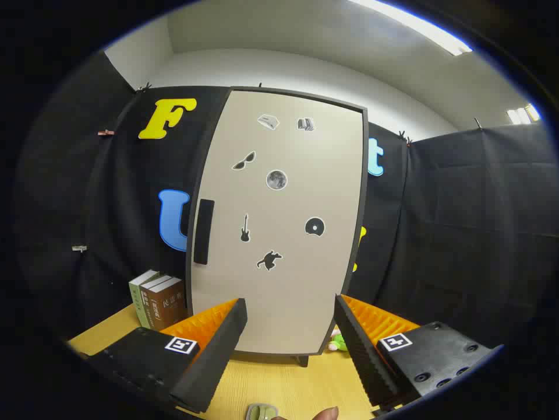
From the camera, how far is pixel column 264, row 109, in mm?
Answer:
266 mm, roughly.
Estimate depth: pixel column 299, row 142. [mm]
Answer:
That's 272 mm.
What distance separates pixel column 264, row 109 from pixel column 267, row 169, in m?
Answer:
0.119 m or so.
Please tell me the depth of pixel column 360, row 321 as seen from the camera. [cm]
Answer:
It's roughly 9.5 cm from the lens.
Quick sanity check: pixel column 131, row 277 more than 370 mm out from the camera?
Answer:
Yes
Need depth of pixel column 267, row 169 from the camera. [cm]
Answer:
It's about 26.6 cm away.
